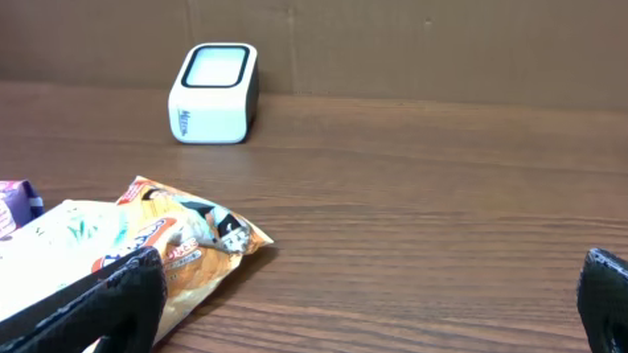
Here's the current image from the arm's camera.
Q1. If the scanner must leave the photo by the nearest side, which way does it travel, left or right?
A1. Left

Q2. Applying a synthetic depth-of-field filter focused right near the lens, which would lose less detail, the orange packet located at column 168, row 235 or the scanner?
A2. The orange packet

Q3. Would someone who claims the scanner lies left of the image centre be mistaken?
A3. No

